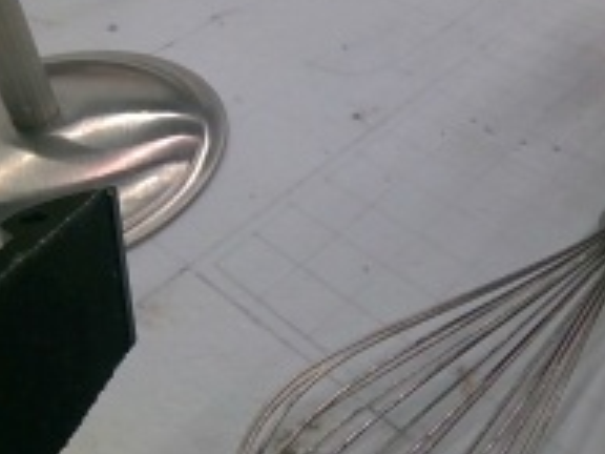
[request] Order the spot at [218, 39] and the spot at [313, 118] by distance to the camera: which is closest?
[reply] the spot at [313, 118]
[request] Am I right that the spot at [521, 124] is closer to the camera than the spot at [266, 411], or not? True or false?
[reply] false
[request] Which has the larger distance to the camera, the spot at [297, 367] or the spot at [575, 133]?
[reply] the spot at [575, 133]
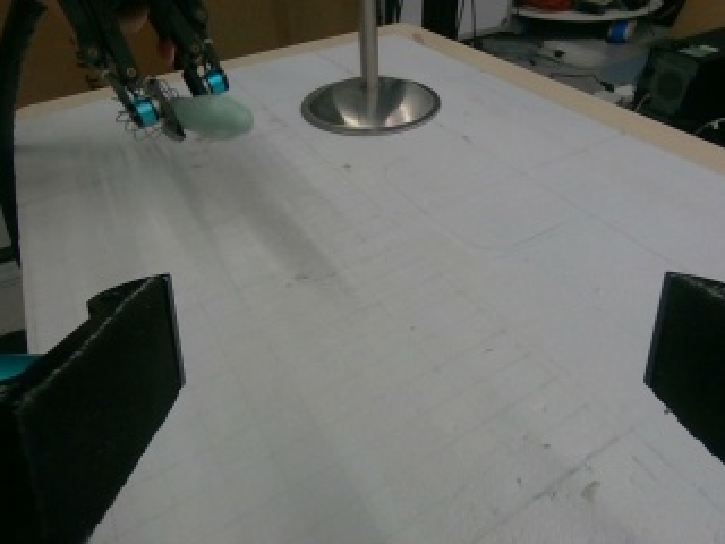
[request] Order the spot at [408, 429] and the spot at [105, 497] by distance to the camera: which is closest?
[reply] the spot at [105, 497]
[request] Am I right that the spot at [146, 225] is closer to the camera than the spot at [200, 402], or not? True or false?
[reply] false
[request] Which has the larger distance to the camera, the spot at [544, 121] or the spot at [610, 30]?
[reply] the spot at [610, 30]
